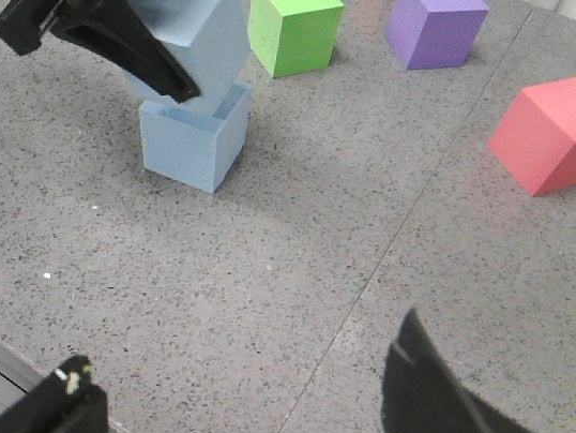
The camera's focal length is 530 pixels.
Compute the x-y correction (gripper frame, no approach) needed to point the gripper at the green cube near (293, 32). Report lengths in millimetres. Right: 49 mm and up: 82 mm
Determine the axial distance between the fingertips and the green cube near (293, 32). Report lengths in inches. 16 in
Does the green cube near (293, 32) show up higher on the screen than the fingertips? Yes
